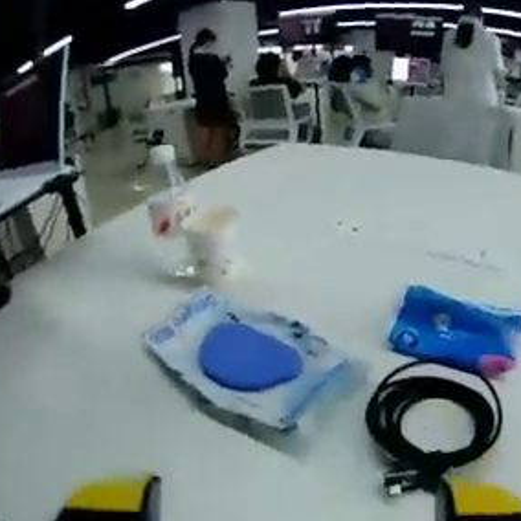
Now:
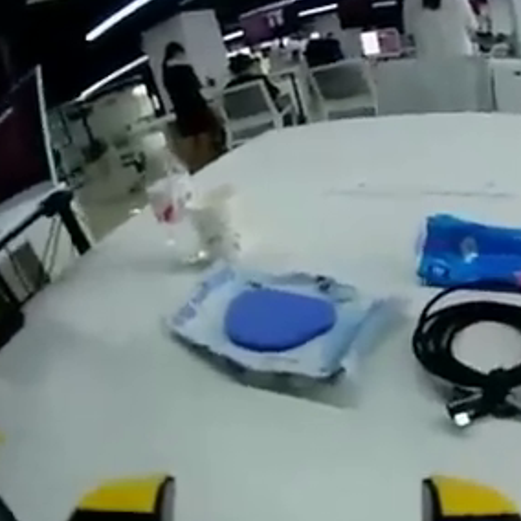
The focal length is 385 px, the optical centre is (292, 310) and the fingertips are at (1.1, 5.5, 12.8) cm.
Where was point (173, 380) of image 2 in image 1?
[142, 399]
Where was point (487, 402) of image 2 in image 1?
[421, 478]
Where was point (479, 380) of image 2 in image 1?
[419, 457]
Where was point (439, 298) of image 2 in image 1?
[401, 369]
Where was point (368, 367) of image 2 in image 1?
[323, 423]
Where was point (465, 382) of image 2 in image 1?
[405, 457]
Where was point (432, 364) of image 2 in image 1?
[379, 434]
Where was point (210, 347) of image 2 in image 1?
[181, 374]
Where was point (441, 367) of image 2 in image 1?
[386, 439]
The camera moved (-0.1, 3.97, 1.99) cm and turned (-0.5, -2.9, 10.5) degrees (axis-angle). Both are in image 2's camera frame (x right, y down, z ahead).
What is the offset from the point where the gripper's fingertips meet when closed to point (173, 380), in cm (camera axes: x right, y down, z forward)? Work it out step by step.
In image 1: (142, 399)
Lens distortion: too large to triangulate
Depth by eye: about 32.3 cm
Right of the camera: about -10.5 cm
Down from the camera: about 6.1 cm
From the fingertips = (right, down, depth) - fingertips = (-10.5, 6.1, 32.3) - (1.1, 5.5, 12.8) = (-11.6, 0.6, 19.5) cm
Between the fingers? no
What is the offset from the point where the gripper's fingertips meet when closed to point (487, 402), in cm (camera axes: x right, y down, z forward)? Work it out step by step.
In image 1: (421, 478)
Lens distortion: too large to triangulate
Depth by eye: about 21.5 cm
Right of the camera: about 12.2 cm
Down from the camera: about 5.8 cm
From the fingertips = (right, down, depth) - fingertips = (12.2, 5.8, 21.5) - (1.1, 5.5, 12.8) = (11.1, 0.3, 8.7) cm
Between the fingers? no
